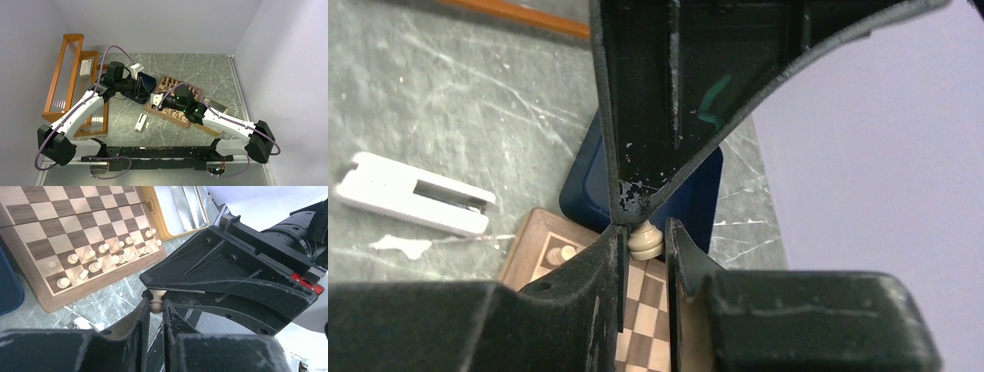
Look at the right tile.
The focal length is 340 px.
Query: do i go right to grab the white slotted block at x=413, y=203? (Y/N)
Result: N
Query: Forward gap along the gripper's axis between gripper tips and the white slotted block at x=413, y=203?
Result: 7.4 cm
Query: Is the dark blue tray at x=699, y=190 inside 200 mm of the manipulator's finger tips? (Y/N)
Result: N
